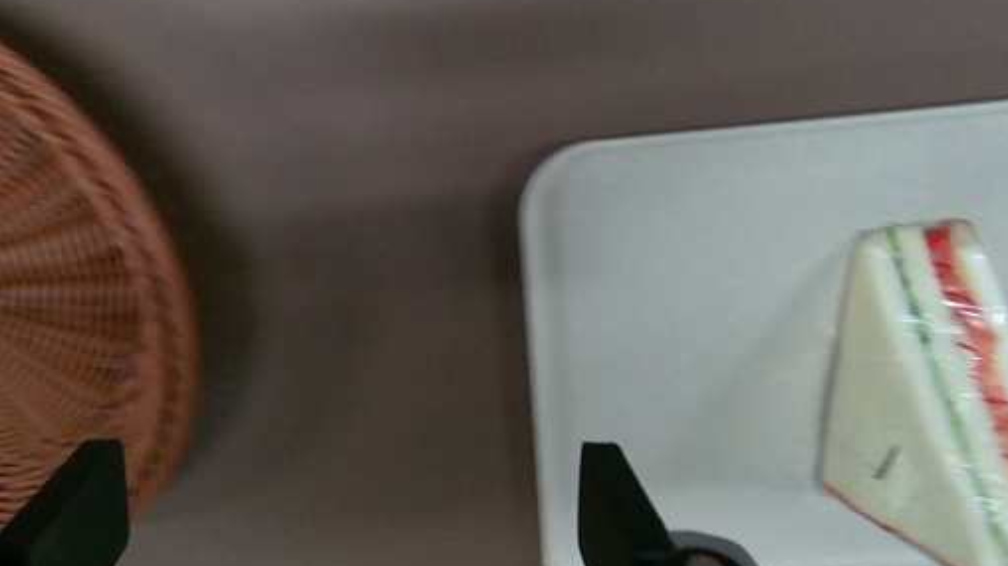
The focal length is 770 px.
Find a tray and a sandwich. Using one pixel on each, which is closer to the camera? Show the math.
Tray: pixel (671, 312), depth ≈ 36.7 cm
Sandwich: pixel (935, 404), depth ≈ 31.2 cm
Depths: 31.2 < 36.7
Closer to the camera: sandwich
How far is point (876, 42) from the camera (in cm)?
32.3
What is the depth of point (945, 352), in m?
0.319
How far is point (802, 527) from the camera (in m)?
0.410
